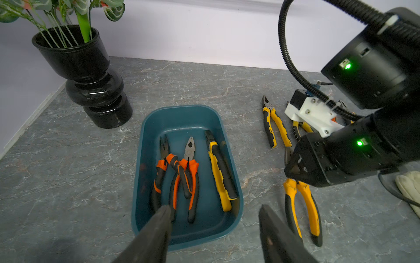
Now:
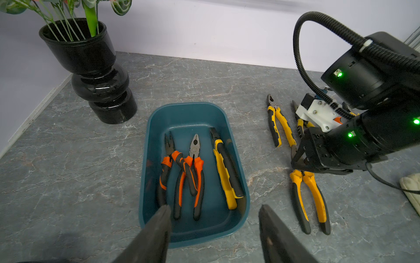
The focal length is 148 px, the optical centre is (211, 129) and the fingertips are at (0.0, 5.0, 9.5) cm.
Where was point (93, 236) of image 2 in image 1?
[87, 241]
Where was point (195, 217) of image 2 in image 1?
[190, 220]
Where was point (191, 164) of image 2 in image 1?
[185, 167]
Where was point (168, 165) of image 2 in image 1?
[163, 168]
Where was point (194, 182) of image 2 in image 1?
[188, 185]
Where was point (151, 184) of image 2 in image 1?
[145, 188]
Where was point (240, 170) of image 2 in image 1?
[233, 172]
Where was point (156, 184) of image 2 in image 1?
[151, 187]
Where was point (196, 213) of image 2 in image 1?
[191, 216]
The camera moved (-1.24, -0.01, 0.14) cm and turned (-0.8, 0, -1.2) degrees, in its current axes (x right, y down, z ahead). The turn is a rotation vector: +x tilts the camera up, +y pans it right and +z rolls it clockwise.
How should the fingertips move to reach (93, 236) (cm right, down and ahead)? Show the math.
Match in image 1: (87, 241)
Lens distortion: small
Without the rotation = (87, 241) rotated by (0.8, 0, 1.2) degrees = (86, 235)
Disparity in x = 86 − 93 = -7 px, too small to triangulate
Depth ≈ 23.8 cm
Right of the camera ≈ -19.1 cm
Down from the camera ≈ 16.2 cm
Offset = (right, down, depth) − fingertips = (-19.1, 16.2, 23.8) − (0.0, 5.0, 9.5) = (-19.1, 11.2, 14.3) cm
Between the fingers? no
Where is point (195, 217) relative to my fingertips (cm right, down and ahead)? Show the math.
Match in image 1: (190, 220)
Lens distortion: small
Without the rotation = (190, 220) rotated by (0.8, 0, 1.2) degrees = (188, 217)
Disparity in x = 188 − 195 = -7 px, too small to triangulate
Depth ≈ 25.4 cm
Right of the camera ≈ -2.8 cm
Down from the camera ≈ 14.2 cm
Offset = (right, down, depth) − fingertips = (-2.8, 14.2, 25.4) − (0.0, 5.0, 9.5) = (-2.8, 9.2, 15.9) cm
Between the fingers? no
